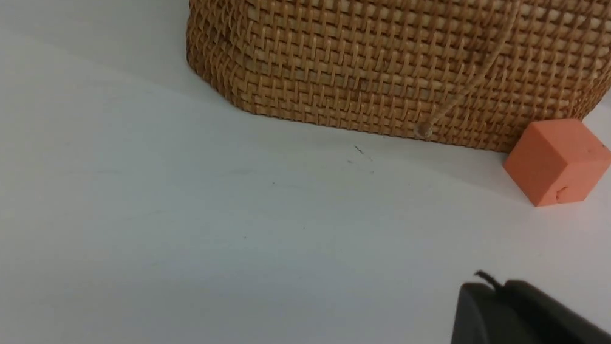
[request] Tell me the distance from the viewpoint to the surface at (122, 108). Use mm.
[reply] 292 millimeters.
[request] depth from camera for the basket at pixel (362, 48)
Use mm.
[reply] 276 millimeters.
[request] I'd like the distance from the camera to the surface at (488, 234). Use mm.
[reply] 291 millimeters.
